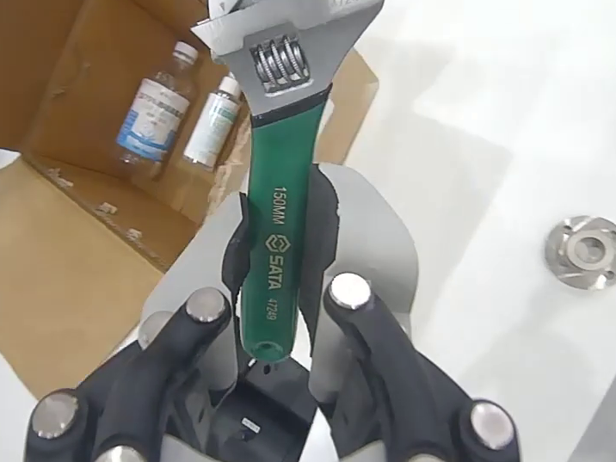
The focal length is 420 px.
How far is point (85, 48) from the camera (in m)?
0.473
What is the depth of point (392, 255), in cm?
9.4
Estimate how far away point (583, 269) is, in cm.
28.9
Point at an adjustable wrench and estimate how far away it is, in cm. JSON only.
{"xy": [281, 107], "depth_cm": 10.5}
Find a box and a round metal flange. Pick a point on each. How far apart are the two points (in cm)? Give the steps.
Box: at (32, 242), depth ~ 36.2 cm
Round metal flange: at (586, 249), depth ~ 29.6 cm
Difference in the image plane ~ 44.7 cm
Depth difference = 36.2 - 29.6 = 6.6 cm
Straight-line distance = sqrt(difference in the image plane**2 + depth difference**2) = sqrt(44.7**2 + 6.6**2) = 45.2 cm
